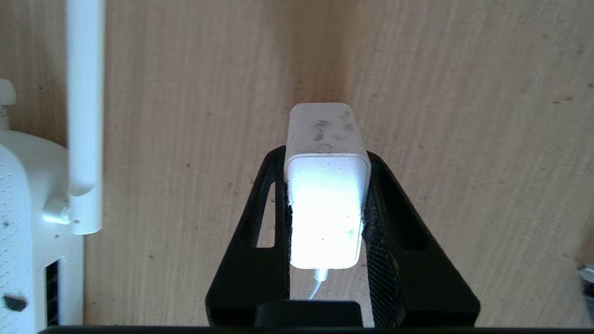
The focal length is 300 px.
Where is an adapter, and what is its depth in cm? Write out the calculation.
Pixel: (325, 199)
Edge pixels: (287, 192), (367, 192)
Apparent size = 367 - 287 = 80 px
Physical size ≈ 2.7 cm
Depth = focal length * physical size / apparent size = 300 * 2.7 / 80 = 10.1 cm
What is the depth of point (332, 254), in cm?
10.9
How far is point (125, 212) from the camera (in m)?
0.172
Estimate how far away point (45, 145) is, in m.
0.157
